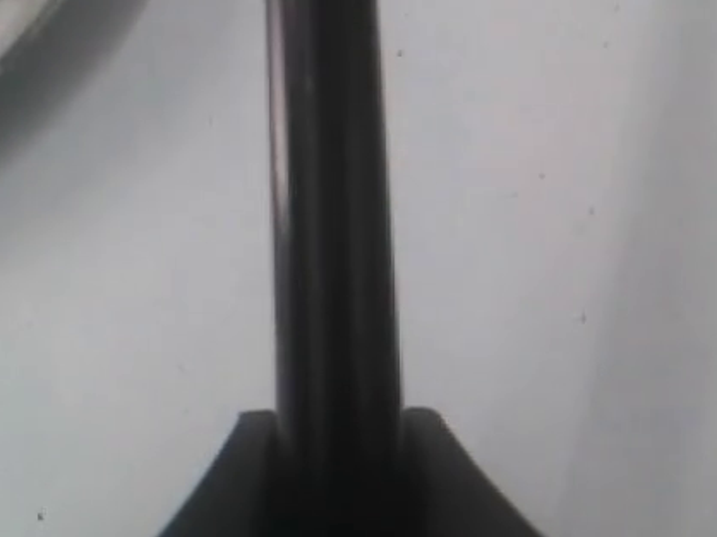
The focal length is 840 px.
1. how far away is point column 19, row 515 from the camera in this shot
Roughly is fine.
~18 centimeters.
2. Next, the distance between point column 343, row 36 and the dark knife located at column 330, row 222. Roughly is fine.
~2 centimeters.
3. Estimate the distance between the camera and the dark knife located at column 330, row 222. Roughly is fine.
~10 centimeters.
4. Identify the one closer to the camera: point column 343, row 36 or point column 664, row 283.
Point column 343, row 36.
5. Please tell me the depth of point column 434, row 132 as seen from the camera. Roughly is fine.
~21 centimeters.
